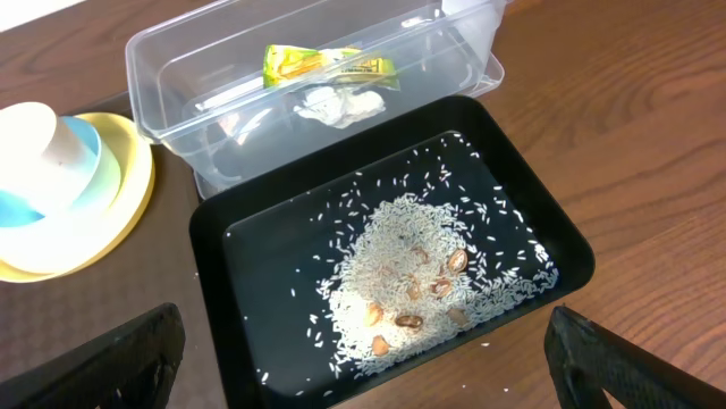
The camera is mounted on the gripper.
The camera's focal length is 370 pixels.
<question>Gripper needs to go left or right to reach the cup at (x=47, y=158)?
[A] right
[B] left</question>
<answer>B</answer>
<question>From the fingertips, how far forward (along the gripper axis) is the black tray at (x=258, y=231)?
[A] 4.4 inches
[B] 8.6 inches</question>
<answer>B</answer>
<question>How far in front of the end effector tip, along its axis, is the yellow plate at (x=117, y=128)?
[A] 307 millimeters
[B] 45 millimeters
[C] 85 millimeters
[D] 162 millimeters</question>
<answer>A</answer>
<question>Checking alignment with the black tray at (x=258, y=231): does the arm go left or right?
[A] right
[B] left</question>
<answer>B</answer>
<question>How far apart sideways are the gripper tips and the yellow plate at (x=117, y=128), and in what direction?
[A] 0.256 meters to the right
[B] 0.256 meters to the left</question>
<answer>B</answer>
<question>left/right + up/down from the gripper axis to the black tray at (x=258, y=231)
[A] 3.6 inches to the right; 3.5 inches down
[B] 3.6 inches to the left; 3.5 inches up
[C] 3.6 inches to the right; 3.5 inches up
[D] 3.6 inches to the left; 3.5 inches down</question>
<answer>D</answer>
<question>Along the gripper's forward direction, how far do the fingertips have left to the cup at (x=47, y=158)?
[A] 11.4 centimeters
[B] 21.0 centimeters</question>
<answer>B</answer>
